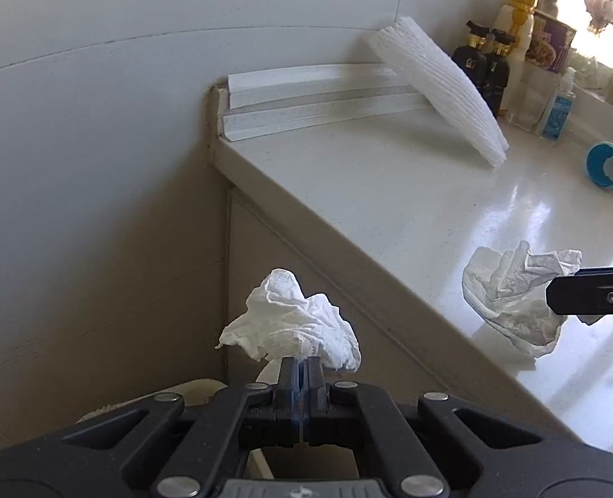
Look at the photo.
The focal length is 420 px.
| camera-to-spot at (237,251) distance | 41.6 centimetres. |
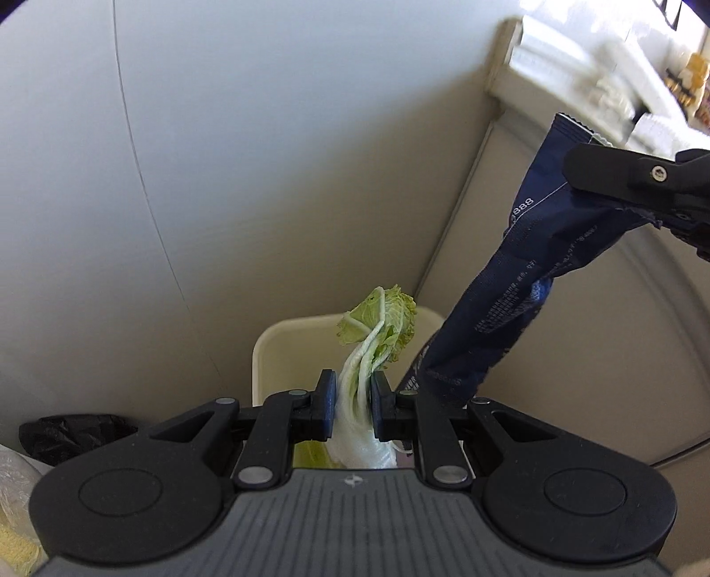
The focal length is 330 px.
| camera-to-spot at (510,144) distance | 29.2 centimetres. |
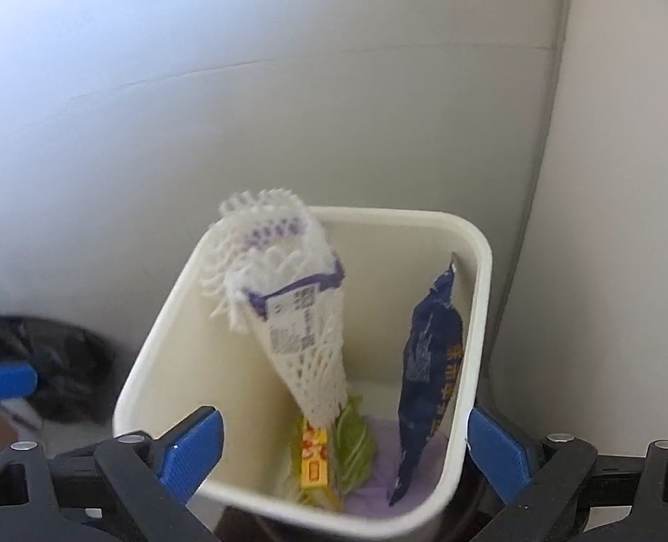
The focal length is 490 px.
| camera-to-spot at (59,128) distance | 41.9 centimetres. |
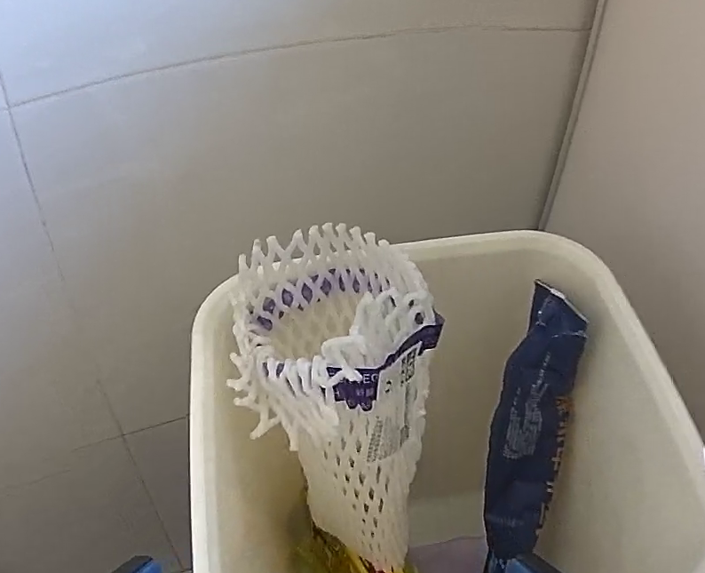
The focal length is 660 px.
| camera-to-spot at (551,87) distance | 35.8 centimetres. |
